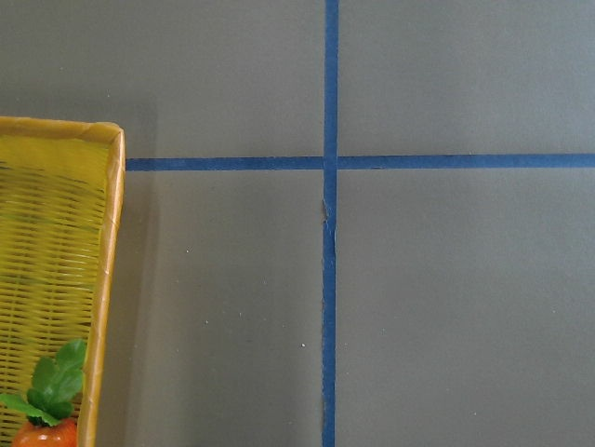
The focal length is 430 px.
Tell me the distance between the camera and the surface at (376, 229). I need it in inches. around 13.0 in
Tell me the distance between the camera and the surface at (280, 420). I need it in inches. around 13.1 in
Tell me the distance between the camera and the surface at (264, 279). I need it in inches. around 13.3 in
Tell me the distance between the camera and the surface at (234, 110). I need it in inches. around 13.5 in
